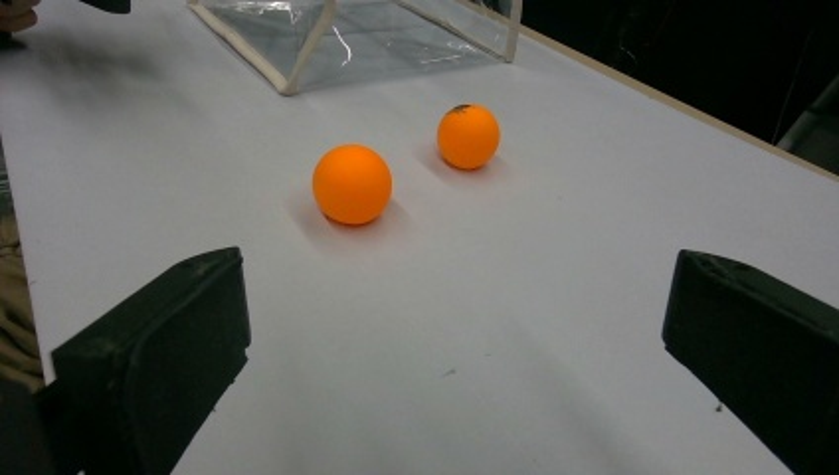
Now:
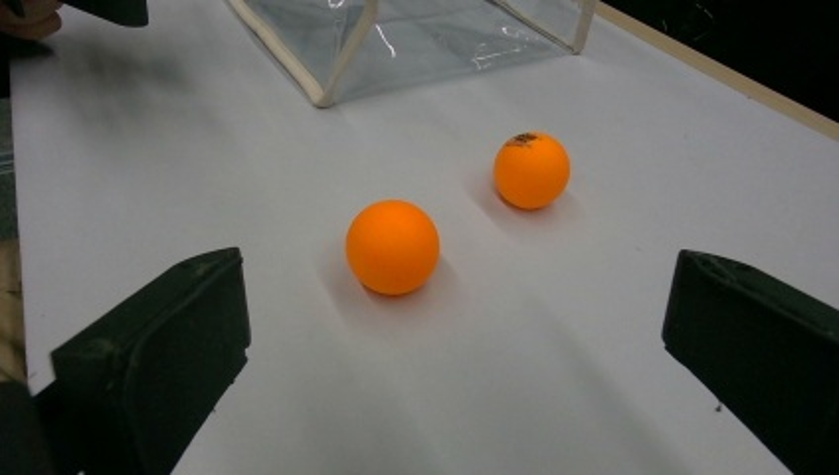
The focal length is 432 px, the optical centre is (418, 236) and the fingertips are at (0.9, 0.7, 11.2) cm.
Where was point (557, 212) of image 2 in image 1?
[491, 172]
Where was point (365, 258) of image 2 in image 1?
[328, 188]
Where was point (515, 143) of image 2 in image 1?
[453, 111]
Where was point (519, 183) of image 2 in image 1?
[458, 144]
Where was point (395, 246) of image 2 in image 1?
[355, 177]
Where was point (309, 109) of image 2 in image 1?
[275, 97]
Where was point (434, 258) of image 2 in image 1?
[387, 191]
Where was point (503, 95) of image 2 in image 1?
[446, 91]
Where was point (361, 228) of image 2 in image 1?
[325, 165]
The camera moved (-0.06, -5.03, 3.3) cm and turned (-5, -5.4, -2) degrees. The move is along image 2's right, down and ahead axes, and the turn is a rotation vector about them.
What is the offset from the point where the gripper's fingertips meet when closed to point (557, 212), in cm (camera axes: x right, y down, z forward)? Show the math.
Match in image 1: (491, 172)
Lens distortion: small
Without the rotation = (491, 172) rotated by (5, 5.4, 2) degrees = (538, 134)
Disparity in y = 134 − 212 = -78 px
Pixels from centre = 134 − 236 = -102 px
Depth = (focal length × move down − pixels from centre × move ahead) ÷ disparity = (432 × (-5.03) − (-102) × 3.3) ÷ (-78) = (-2172.96 − (-336.6)) ÷ (-78) = -1836.36 ÷ (-78) = 23.5 cm
Right of the camera = (x − centre x) × depth ÷ focal length = (557 − 418) × 23.5 ÷ 432 = 7.6 cm
Down from the camera = (y − centre y) × depth ÷ focal length = (212 − 236) × 23.5 ÷ 432 = -1.3 cm
From the fingertips = (right, down, depth) − fingertips = (7.6, -1.3, 23.5) − (0.9, 0.7, 11.2) = (6.7, -2.0, 12.3) cm
Between the fingers? no
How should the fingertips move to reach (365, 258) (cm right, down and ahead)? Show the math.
Match in image 1: (328, 188)
Lens distortion: small
Without the rotation = (328, 188) rotated by (5, 5.4, 2) degrees = (371, 148)
Disparity in y = 148 − 258 = -110 px
Pixels from centre = 148 − 236 = -88 px
Depth = (focal length × move down − pixels from centre × move ahead) ÷ disparity = (432 × (-5.03) − (-88) × 3.3) ÷ (-110) = (-2172.96 − (-290.4)) ÷ (-110) = -1882.56 ÷ (-110) = 17.1 cm
Right of the camera = (x − centre x) × depth ÷ focal length = (365 − 418) × 17.1 ÷ 432 = -2.1 cm
Down from the camera = (y − centre y) × depth ÷ focal length = (258 − 236) × 17.1 ÷ 432 = 0.9 cm
From the fingertips = (right, down, depth) − fingertips = (-2.1, 0.9, 17.1) − (0.9, 0.7, 11.2) = (-3.0, 0.2, 5.9) cm
Between the fingers? no
